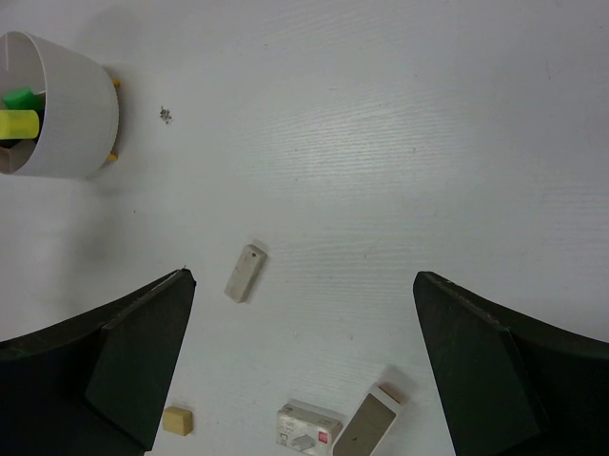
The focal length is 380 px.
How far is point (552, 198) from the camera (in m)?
0.238
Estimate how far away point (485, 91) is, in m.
0.255
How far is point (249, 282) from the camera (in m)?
0.346
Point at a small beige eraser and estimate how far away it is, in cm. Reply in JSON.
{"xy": [177, 420], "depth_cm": 39.1}
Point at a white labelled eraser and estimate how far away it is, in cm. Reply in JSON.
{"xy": [309, 427], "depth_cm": 31.0}
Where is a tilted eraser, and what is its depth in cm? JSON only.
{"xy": [366, 424], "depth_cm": 26.7}
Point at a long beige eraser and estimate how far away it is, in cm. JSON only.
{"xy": [245, 273], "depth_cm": 34.6}
